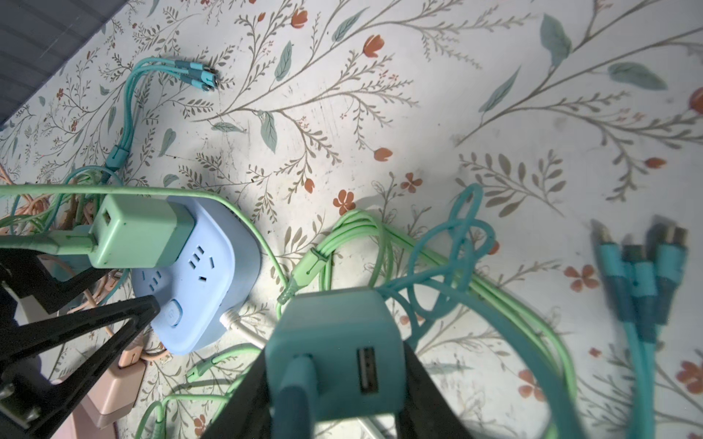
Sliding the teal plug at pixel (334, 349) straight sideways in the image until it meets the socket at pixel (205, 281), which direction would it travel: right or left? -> Left
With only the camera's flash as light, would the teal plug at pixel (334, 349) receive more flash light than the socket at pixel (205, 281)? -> Yes
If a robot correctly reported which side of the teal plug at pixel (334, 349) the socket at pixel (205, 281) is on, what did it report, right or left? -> Left
